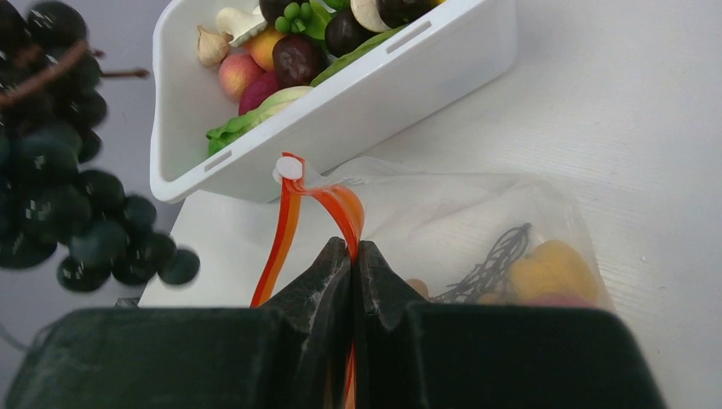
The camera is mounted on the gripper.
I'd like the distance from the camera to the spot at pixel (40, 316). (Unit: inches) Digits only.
22.7
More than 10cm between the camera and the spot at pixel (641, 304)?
Yes.
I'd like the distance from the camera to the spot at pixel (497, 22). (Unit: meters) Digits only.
0.304
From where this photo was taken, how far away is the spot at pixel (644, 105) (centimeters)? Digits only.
31.4
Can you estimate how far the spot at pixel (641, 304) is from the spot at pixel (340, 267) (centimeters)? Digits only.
28.4
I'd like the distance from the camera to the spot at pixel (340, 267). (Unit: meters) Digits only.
0.113
